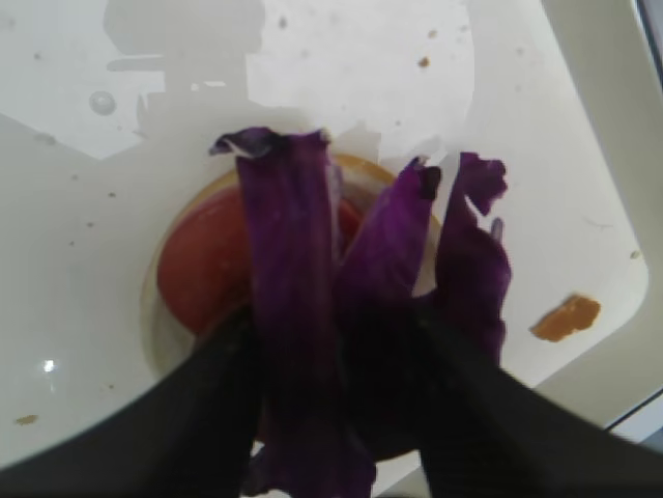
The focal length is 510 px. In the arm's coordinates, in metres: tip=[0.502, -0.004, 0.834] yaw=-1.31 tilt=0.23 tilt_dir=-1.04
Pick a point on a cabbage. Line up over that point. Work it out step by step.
Cabbage: at (352, 343)
Going straight down, the gripper lands at: (336, 342)
Offset right in the picture ≈ 0.003 m
Offset up in the picture ≈ 0.002 m
Picture right, in the arm's axes = (cos(yaw), sin(yaw)) = (cos(-1.31), sin(-1.31)) = (0.258, -0.966)
Picture up, in the arm's axes = (-sin(yaw), cos(yaw)) = (0.966, 0.258)
Move = offset right × picture right + offset up × picture up = 0.003 × (0.258, -0.966) + 0.002 × (0.966, 0.258) = (0.003, -0.002) m
New position = tip + move = (0.502, -0.004) + (0.003, -0.002) = (0.505, -0.006) m
Length of the move = √(0.003² + (-0.002)²) = 0.004 m
Lined up already (within 0.02 m)? 0.004 < 0.02, so yes
